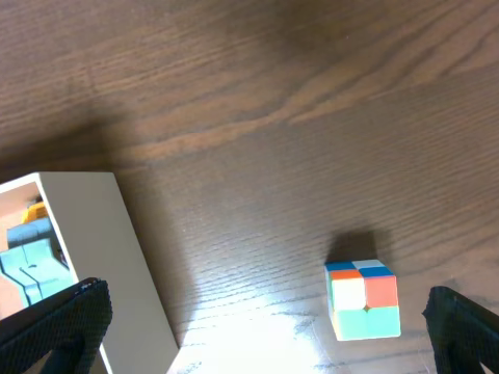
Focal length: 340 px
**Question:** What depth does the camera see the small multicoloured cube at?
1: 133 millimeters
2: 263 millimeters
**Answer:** 2

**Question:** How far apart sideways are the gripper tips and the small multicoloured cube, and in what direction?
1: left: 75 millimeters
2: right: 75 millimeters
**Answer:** 2

